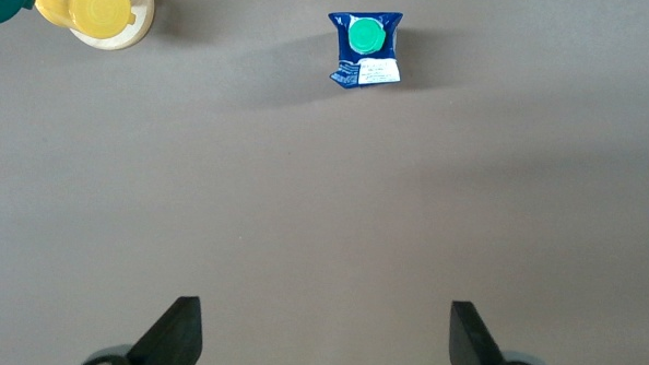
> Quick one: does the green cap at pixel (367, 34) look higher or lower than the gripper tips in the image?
higher
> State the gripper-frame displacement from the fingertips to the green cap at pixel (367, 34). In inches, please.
0.9 inches to the right; 6.4 inches up; 9.5 inches forward
